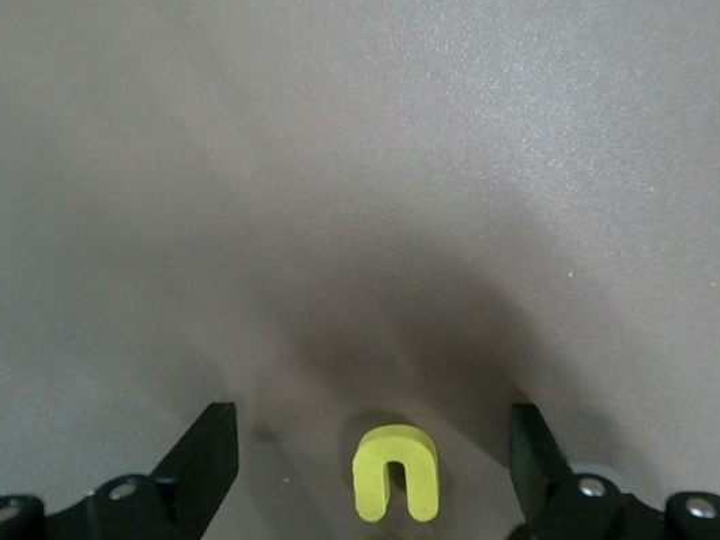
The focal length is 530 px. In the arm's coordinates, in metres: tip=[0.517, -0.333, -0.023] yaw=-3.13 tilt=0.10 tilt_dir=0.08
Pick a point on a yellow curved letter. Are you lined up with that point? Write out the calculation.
Yellow curved letter: at (395, 444)
Spot straight below the gripper: (374, 418)
Offset right in the picture ≈ 0.009 m
Offset up in the picture ≈ 0.001 m
Picture right, in the arm's axes = (cos(yaw), sin(yaw)) = (cos(-3.13), sin(-3.13)) = (-1.000, -0.012)
Picture up, in the arm's axes = (-sin(yaw), cos(yaw)) = (0.012, -1.000)
Move = offset right * picture right + offset up * picture up = 0.009 * (-1.000, -0.012) + 0.001 * (0.012, -1.000) = (-0.009, -0.001) m
Target = tip + move = (0.517, -0.333) + (-0.009, -0.001) = (0.508, -0.334) m
Distance to move = sqrt((-0.009)^2 + (-0.001)^2) = 0.009 m
Lined up (within 0.02 m)? 0.009 < 0.02, so yes
